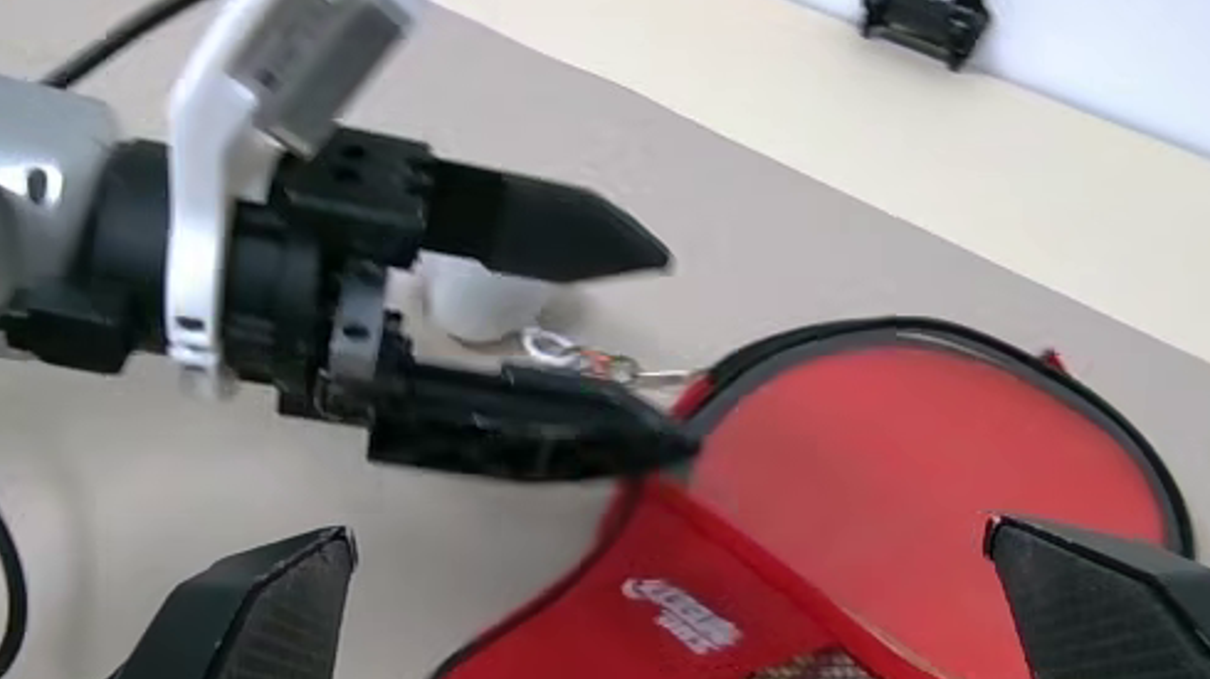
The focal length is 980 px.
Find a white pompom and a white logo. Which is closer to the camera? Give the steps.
White pompom: pixel (480, 297), depth ≈ 38.3 cm
White logo: pixel (690, 613), depth ≈ 28.9 cm
Compare the depths: 28.9 < 38.3
Answer: white logo
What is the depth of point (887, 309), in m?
0.43
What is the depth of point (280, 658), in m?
0.08
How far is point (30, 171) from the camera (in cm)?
21.3
